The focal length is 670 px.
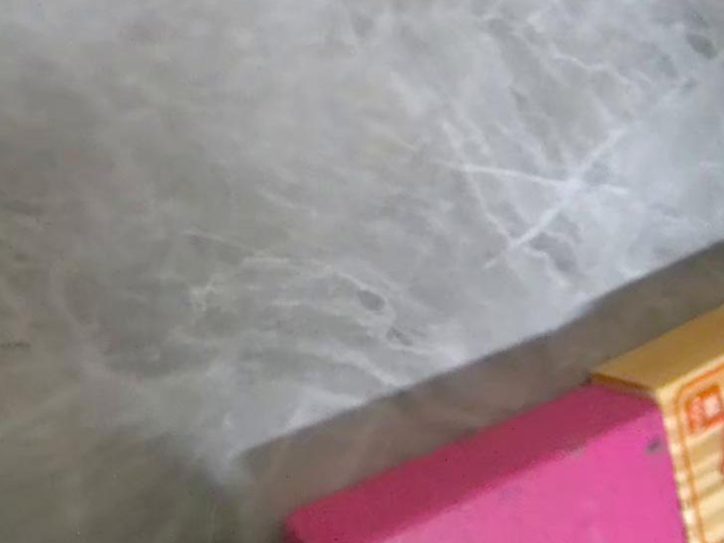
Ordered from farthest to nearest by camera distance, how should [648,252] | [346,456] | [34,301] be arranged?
[648,252]
[346,456]
[34,301]

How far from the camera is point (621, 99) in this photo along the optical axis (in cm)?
12.8

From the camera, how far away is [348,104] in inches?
4.05

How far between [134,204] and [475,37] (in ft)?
0.204

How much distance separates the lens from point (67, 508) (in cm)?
8.7

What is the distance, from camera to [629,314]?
13.1 cm

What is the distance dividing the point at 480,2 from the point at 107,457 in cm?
8.9

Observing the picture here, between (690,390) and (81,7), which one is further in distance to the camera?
(690,390)

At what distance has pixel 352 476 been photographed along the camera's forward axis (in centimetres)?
10.7

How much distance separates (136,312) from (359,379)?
1.42 inches

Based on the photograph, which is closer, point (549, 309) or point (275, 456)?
point (275, 456)

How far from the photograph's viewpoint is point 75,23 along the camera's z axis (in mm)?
84

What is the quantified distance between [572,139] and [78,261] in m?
0.086

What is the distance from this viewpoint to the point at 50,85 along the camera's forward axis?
8.3 centimetres

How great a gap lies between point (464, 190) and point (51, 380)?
0.070 m

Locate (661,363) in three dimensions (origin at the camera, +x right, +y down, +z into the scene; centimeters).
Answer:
(4.9, 1.4, 12.1)

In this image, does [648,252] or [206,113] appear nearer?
[206,113]

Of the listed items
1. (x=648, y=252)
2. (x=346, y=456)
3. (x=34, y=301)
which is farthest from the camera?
(x=648, y=252)

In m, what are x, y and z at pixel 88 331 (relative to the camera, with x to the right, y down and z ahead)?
(-0.037, 0.008, 0.087)

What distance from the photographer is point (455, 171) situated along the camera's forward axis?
4.42 inches

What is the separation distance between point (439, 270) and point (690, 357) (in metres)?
0.045

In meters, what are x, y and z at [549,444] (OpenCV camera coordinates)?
(0.027, 0.024, 0.108)

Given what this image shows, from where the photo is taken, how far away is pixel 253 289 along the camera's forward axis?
0.097 m
